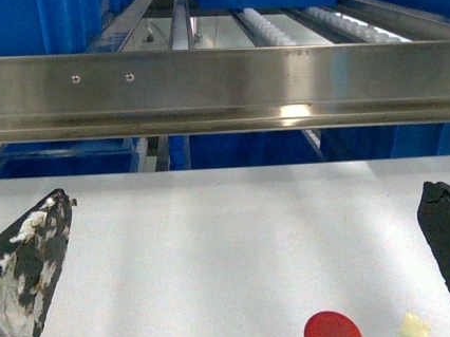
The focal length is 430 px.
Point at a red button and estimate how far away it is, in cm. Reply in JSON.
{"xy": [327, 331], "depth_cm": 28.1}
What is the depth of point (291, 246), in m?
0.448
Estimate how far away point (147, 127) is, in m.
0.483
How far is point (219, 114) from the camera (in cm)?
48.3
